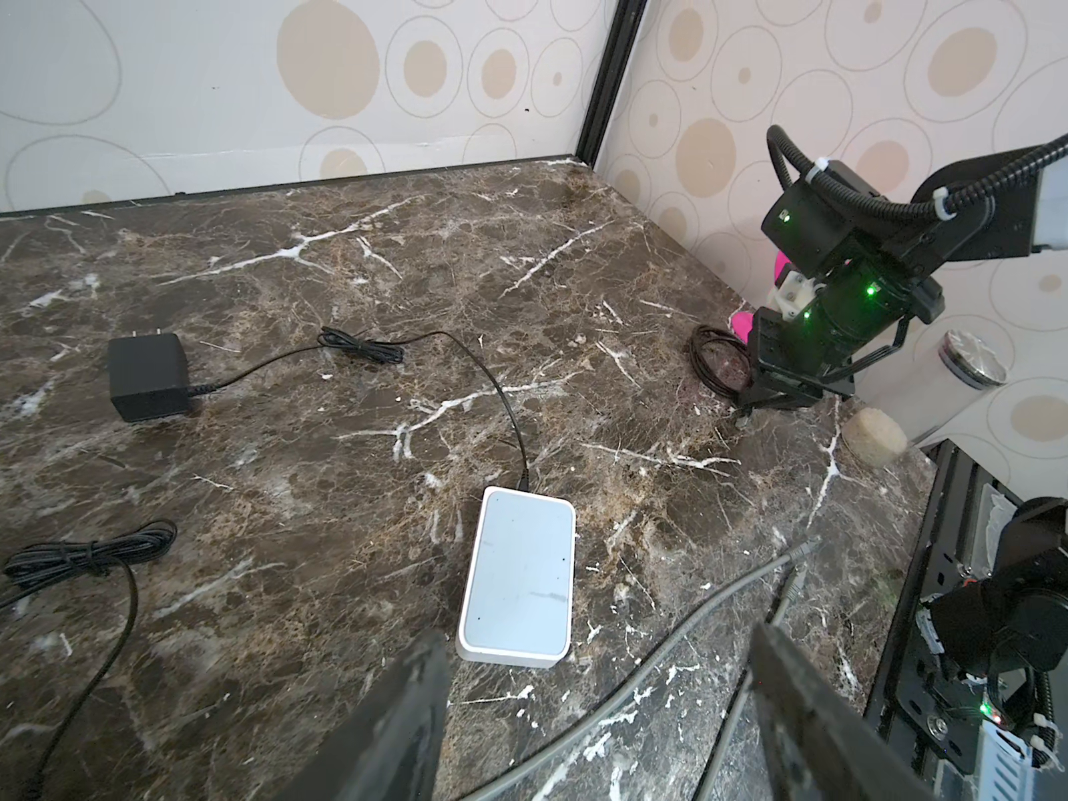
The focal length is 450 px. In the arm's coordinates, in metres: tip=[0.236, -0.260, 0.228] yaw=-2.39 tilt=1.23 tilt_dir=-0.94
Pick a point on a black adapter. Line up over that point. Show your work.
Black adapter: at (147, 360)
Spot straight below the gripper: (460, 775)
Gap right in the picture ≈ -0.246 m
Gap up in the picture ≈ 0.196 m
Picture right, in the arm's axes = (cos(yaw), sin(yaw)) = (cos(-2.39), sin(-2.39)) = (-0.731, -0.683)
Picture up, in the arm's axes = (-sin(yaw), cos(yaw)) = (0.683, -0.731)
Move = gap right · picture right + gap up · picture up = -0.246 · (-0.731, -0.683) + 0.196 · (0.683, -0.731) = (0.314, 0.025) m
Target = tip + move = (0.236, -0.260) + (0.314, 0.025) = (0.550, -0.235) m
Distance to move = √(0.314² + 0.025²) = 0.315 m
Lined up before the move (within 0.02 m)? 0.315 ≥ 0.02, so no
